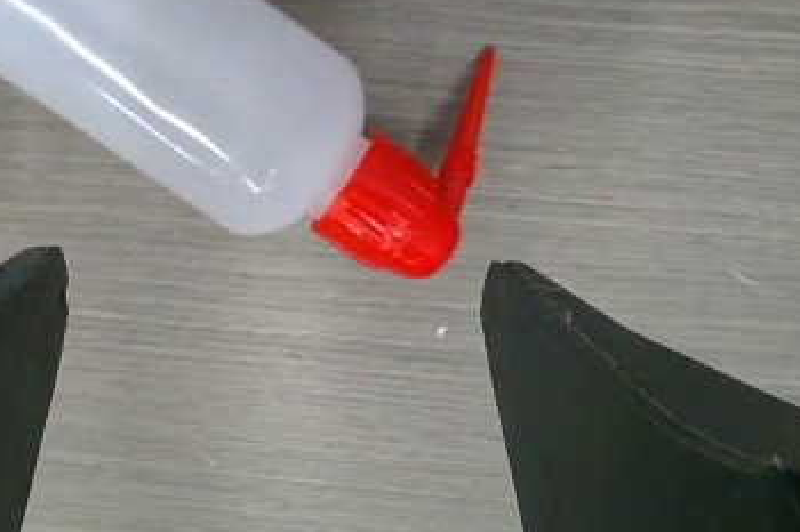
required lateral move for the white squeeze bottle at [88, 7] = Left
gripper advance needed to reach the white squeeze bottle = 9.5cm
